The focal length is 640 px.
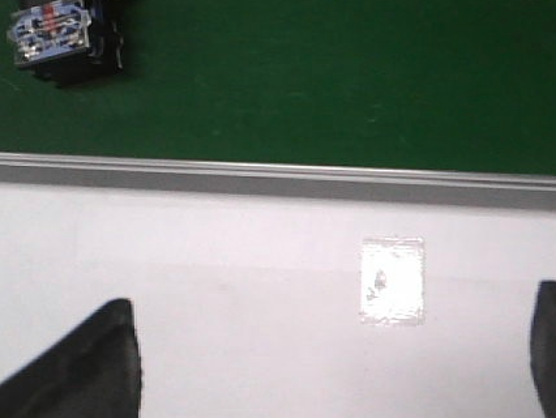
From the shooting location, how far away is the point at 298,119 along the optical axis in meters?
0.266

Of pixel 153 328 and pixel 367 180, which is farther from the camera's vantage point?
pixel 153 328

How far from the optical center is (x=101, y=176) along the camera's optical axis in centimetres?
36.2

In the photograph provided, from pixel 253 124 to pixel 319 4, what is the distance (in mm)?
60

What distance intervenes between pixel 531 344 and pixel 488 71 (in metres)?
0.160

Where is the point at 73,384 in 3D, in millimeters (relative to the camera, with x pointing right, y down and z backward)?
(-27, 24, -92)

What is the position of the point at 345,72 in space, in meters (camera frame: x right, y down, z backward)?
(0.028, -0.057, -0.265)

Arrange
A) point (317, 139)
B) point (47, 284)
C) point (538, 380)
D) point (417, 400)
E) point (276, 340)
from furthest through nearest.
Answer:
point (47, 284), point (276, 340), point (417, 400), point (317, 139), point (538, 380)

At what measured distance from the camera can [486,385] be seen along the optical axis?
295 mm

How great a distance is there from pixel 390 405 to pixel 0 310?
0.690 ft

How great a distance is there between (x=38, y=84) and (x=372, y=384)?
0.207 metres

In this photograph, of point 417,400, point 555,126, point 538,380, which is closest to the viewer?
point 538,380

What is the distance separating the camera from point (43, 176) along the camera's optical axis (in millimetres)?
370

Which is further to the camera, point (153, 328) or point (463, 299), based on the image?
point (153, 328)

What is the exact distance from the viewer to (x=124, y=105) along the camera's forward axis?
287 mm

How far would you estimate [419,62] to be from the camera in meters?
0.258

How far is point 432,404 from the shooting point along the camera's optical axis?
0.299 m

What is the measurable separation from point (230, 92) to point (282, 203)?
3.12 inches

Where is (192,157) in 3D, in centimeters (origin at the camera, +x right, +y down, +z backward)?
(-3.6, -2.2, -27.5)

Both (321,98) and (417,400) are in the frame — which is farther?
(417,400)

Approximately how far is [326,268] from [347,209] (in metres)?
0.031

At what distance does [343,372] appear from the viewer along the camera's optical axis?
1.021 feet

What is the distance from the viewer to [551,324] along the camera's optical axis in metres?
0.104
